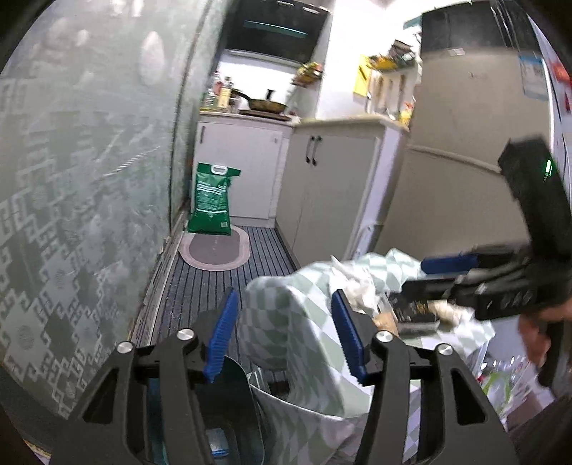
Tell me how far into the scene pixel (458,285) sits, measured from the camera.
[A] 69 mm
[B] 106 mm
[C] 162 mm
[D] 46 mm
[B]
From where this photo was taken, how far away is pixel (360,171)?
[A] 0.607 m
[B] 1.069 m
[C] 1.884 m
[A]
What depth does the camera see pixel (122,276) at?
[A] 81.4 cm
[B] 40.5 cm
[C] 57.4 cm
[B]
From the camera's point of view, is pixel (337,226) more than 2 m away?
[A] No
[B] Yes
[A]
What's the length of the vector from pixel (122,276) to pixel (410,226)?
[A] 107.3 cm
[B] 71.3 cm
[B]
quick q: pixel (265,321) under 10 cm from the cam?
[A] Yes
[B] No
[B]
